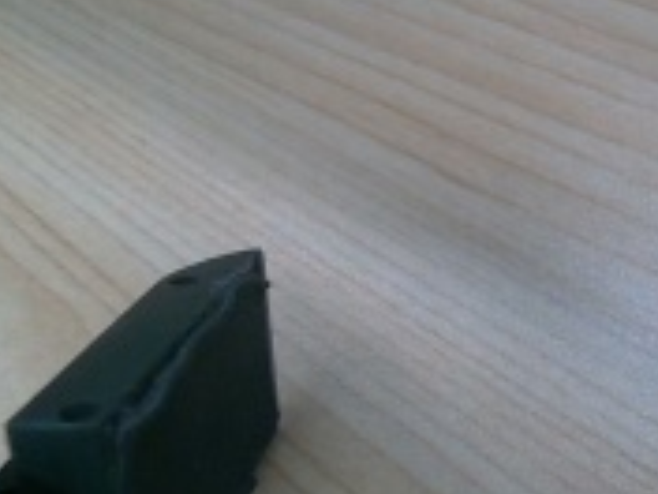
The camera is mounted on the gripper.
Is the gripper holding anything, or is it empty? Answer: It looks empty
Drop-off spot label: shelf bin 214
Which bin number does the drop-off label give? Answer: The label gives bin number 214.
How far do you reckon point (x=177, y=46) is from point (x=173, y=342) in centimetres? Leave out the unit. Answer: 8.6
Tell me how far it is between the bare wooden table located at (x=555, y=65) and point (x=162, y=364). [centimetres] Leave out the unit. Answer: 8.9
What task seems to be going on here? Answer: No clear task can be seen, as the gripper is just over a bare surface with no object in view.
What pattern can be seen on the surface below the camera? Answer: It has a pale wood grain with thin, darker streaks running diagonally.
